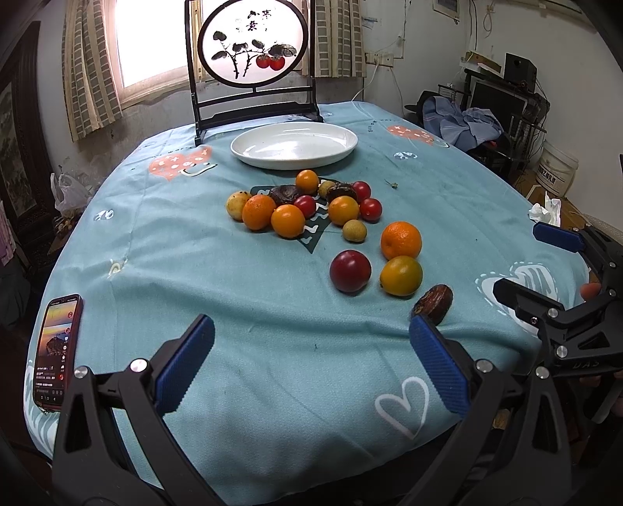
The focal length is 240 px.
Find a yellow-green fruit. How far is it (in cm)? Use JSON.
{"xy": [236, 201], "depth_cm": 29.0}
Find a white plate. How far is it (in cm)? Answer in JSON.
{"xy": [295, 144], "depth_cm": 47.9}
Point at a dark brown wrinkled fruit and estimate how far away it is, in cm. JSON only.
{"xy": [435, 303], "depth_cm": 17.1}
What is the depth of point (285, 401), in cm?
14.1
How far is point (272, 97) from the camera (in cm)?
108.2
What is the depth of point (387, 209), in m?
0.316
